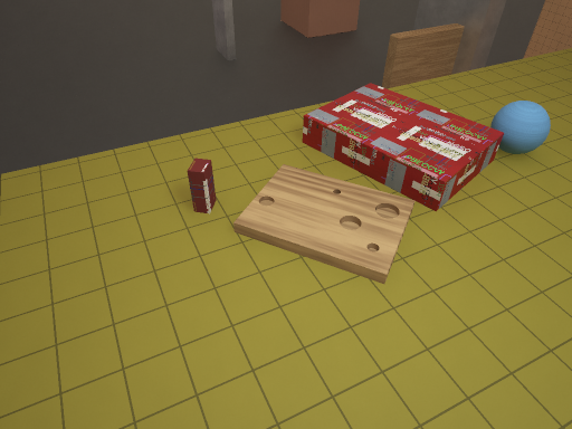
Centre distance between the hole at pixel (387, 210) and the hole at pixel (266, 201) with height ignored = 5.0in
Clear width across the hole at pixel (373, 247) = 0.5in
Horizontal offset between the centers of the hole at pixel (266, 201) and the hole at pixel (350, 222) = 3.6in
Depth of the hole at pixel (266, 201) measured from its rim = 0.2in
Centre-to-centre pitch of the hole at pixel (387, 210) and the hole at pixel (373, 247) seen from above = 2.3in
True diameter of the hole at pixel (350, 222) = 0.9in
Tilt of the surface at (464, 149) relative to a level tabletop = 0 deg
